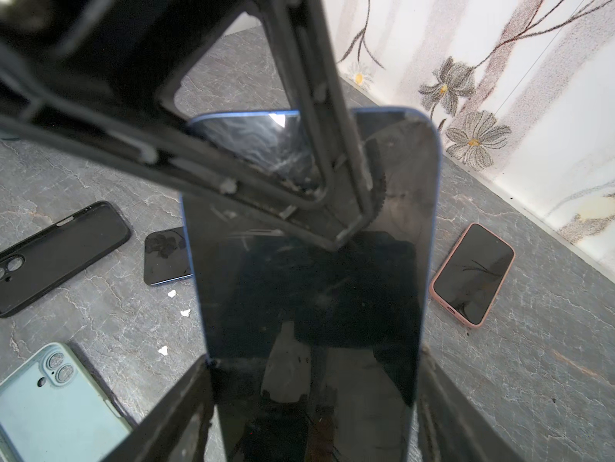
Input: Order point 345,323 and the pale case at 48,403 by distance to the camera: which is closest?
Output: point 345,323
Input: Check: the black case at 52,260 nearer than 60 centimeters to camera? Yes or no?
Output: Yes.
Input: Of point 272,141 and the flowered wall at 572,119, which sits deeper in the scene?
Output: flowered wall at 572,119
